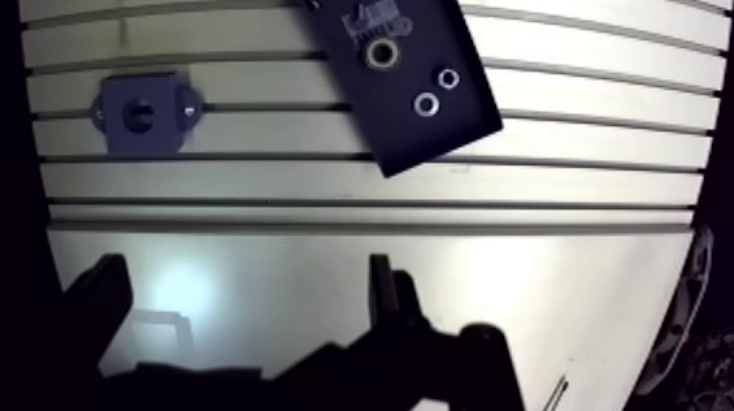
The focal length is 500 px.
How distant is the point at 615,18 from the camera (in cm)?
44.5

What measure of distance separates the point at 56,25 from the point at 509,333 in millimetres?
623

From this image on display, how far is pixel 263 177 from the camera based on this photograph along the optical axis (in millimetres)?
493

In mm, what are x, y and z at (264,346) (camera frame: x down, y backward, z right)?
(167, -566, -120)

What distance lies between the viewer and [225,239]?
0.51 metres

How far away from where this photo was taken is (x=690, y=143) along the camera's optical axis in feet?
1.67

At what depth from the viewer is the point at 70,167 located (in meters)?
0.47

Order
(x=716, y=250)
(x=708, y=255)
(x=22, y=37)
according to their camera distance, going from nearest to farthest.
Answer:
(x=22, y=37) → (x=708, y=255) → (x=716, y=250)

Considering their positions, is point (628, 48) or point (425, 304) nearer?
point (628, 48)

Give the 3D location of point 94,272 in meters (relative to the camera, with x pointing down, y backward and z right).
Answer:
(0.021, -0.140, -0.086)

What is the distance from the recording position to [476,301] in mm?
559

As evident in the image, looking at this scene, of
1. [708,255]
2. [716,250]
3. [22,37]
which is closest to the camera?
[22,37]

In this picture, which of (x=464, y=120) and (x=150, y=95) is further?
(x=464, y=120)

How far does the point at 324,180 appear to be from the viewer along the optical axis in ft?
1.64

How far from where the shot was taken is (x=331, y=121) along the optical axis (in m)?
0.47

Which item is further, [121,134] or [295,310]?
[295,310]

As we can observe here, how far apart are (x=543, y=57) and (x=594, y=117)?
3.69 inches

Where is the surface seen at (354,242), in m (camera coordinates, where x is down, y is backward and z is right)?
(0.038, -0.515, -0.013)

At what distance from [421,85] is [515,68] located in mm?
99

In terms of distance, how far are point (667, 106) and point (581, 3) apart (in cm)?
16.3

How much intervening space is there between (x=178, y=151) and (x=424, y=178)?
0.25 meters

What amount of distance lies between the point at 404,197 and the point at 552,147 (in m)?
0.17

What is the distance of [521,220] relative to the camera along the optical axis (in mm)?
534
